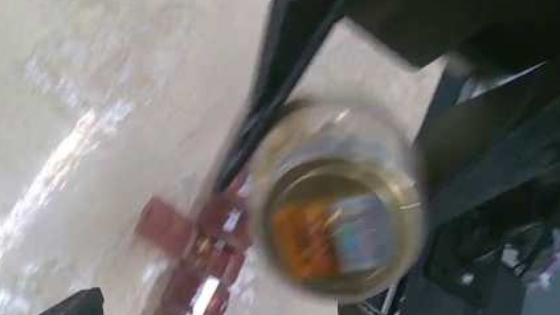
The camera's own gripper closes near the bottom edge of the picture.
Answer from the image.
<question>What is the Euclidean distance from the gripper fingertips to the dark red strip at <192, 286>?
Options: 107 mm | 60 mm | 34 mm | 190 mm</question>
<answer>190 mm</answer>
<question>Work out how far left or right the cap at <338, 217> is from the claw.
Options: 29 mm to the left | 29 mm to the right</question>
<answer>29 mm to the right</answer>
